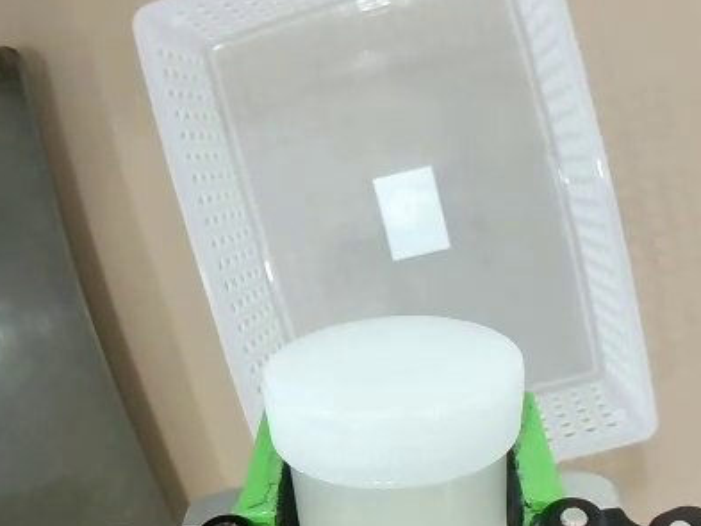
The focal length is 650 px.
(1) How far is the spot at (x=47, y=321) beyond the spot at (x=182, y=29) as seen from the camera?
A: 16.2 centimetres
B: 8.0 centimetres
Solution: B
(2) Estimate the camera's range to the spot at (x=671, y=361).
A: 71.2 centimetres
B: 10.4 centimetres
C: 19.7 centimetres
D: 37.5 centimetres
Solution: D
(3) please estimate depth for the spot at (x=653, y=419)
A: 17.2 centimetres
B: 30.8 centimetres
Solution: B
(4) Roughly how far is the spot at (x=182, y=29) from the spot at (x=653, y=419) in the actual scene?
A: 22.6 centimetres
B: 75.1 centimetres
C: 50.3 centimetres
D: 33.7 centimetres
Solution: D
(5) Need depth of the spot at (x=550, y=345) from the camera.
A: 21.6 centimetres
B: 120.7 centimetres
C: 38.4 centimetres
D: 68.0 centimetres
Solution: C
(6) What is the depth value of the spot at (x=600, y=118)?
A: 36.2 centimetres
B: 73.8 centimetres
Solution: A
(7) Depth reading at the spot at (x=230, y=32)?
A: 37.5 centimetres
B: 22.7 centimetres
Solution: A
